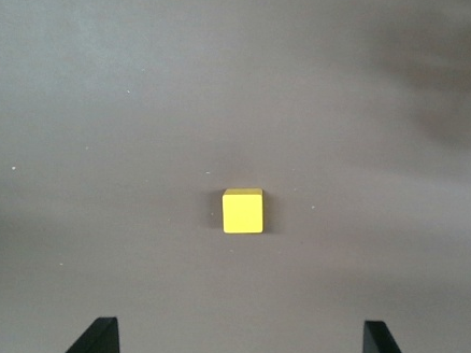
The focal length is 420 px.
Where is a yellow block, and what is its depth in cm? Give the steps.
Position in the image: (243, 212)
Edges: (243, 188), (243, 234)
Apparent size = 234 − 188 = 46 px
Physical size ≈ 5.7 cm
Distance = focal length × physical size ÷ apparent size = 420 × 5.7 ÷ 46 = 52.0 cm
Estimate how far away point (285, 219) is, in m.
0.577
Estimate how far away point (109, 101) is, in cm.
55.2
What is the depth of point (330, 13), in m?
0.536
